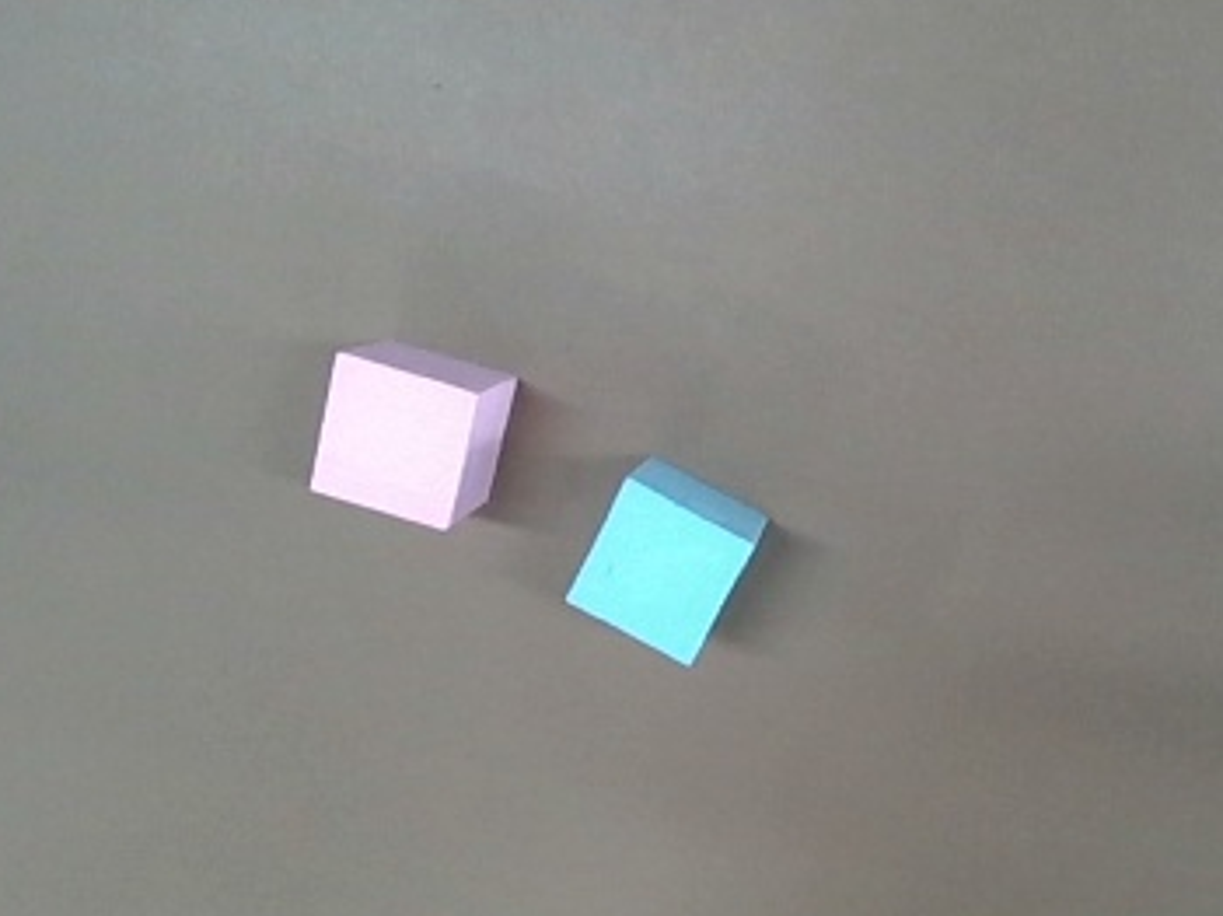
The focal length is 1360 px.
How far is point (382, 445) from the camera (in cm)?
55.5
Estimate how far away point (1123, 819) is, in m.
0.628
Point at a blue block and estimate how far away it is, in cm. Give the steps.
Position in the image: (669, 557)
Edges: (602, 524), (728, 592)
Apparent size = √((728 − 602)² + (592 − 524)²) = 143 px
Real size ≈ 5.9 cm
Distance = focal length × real size / apparent size = 1360 × 5.9 / 143 = 56.1 cm
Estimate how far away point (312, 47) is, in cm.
58.4
